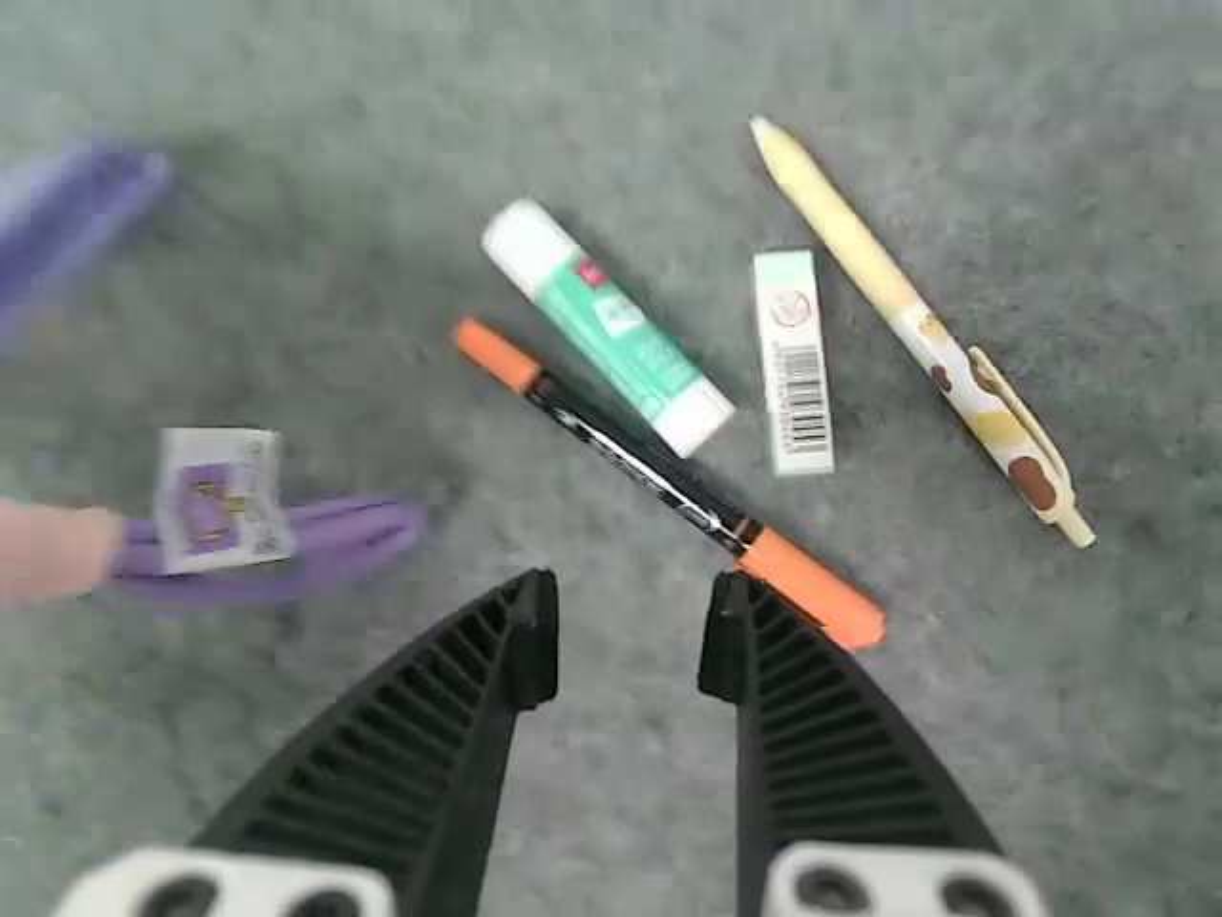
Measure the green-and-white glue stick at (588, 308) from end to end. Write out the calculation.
True size ≈ 8.2 cm
Endpoints: (499, 215), (709, 434)
Size in the image = sqrt((709 - 499)^2 + (434 - 215)^2) = 303 px
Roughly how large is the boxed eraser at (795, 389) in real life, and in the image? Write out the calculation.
True size ≈ 6.0 cm
Endpoints: (781, 250), (805, 474)
Size in the image = sqrt((805 - 781)^2 + (474 - 250)^2) = 225 px
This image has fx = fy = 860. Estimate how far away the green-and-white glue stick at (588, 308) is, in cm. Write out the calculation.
Depth = focal length * true size / size in the image = 860 * 8.2 / 303 = 23.3 cm
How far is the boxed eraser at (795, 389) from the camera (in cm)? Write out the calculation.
Depth = focal length * true size / size in the image = 860 * 6.0 / 225 = 22.9 cm
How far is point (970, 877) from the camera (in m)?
0.07
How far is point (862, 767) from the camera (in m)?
0.09
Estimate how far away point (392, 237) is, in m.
0.25
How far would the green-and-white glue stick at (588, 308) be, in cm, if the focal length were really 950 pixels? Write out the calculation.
Depth = focal length * true size / size in the image = 950 * 8.2 / 303 = 25.7 cm
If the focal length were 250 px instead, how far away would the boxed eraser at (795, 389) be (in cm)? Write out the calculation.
Depth = focal length * true size / size in the image = 250 * 6.0 / 225 = 6.7 cm
